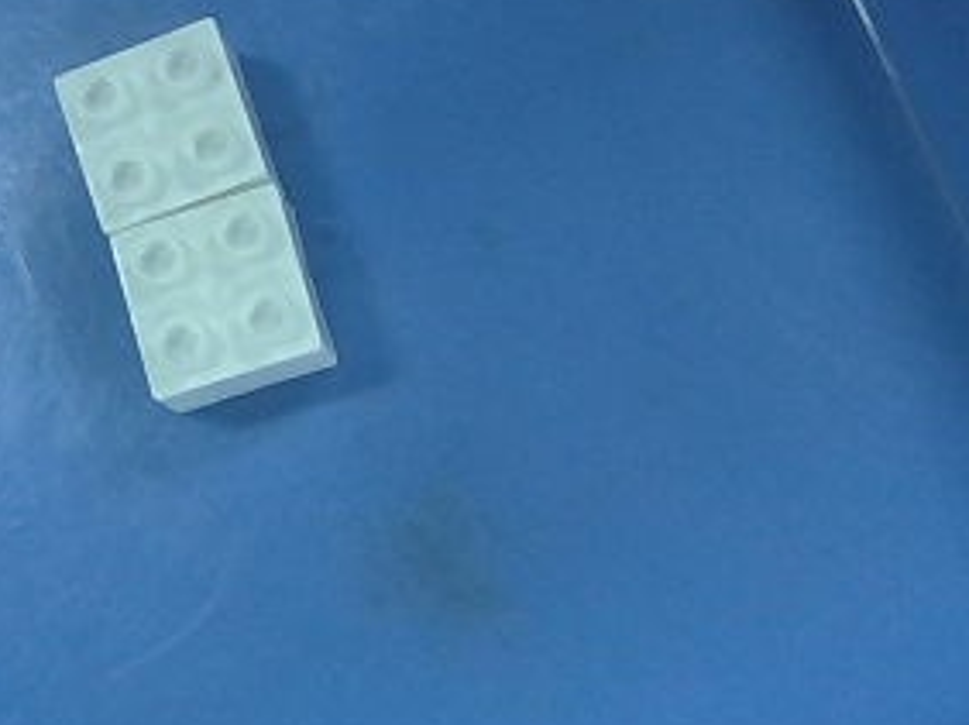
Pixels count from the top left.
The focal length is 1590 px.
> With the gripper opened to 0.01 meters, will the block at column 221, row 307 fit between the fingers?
no
